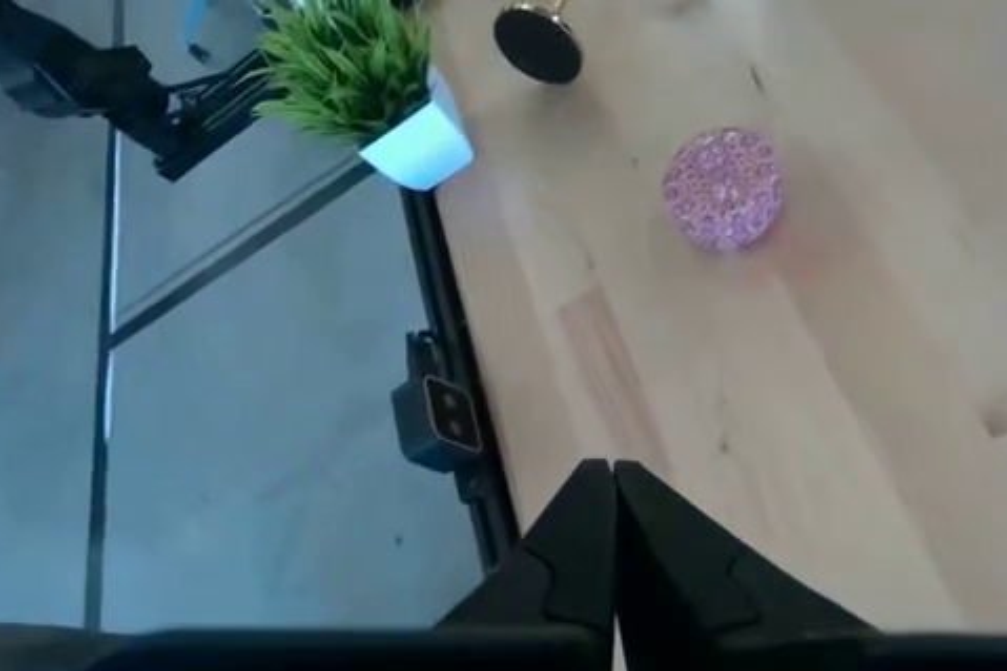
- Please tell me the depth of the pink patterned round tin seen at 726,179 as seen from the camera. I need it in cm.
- Approximately 36.3 cm.
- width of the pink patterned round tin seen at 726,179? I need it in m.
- Approximately 0.062 m.
